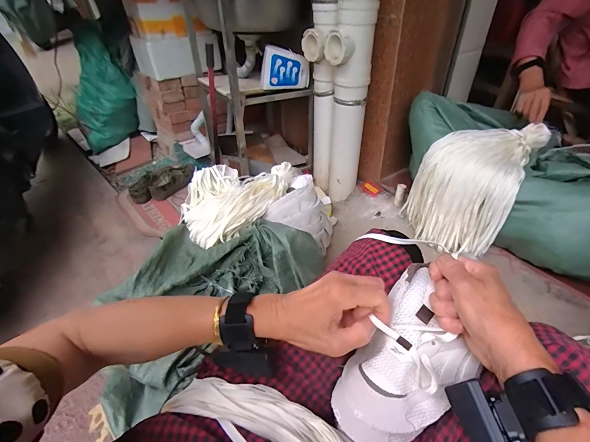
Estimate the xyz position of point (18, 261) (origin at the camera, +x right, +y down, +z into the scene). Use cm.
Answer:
(-79.9, 11.7, 90.8)

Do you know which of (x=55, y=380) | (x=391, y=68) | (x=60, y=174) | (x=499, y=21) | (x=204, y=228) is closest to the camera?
(x=55, y=380)

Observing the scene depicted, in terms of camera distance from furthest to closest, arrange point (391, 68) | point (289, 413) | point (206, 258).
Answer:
point (391, 68) > point (206, 258) > point (289, 413)

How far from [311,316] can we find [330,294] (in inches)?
1.23

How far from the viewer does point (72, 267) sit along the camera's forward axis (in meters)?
1.047

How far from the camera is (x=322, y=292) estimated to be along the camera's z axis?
1.020ft

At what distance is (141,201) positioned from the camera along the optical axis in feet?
4.341

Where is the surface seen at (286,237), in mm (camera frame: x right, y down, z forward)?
(-20, 39, 724)

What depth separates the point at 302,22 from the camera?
112.7cm

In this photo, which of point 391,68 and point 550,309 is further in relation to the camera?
point 391,68

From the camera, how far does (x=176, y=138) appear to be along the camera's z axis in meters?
1.560

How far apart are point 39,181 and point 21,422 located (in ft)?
5.070

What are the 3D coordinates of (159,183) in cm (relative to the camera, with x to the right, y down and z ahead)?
(-59.6, -16.7, 135.9)

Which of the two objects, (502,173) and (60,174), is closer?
(502,173)

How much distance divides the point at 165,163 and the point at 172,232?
85.6 cm

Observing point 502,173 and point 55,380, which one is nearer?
point 55,380

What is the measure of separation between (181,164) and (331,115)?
815 mm

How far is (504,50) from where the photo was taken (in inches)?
44.92

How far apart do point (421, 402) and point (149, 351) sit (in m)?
0.283

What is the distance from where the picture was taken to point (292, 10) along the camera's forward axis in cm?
106.0

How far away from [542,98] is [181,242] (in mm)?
1046

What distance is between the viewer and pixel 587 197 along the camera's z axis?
0.679 m

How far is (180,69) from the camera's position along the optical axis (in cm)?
135.4
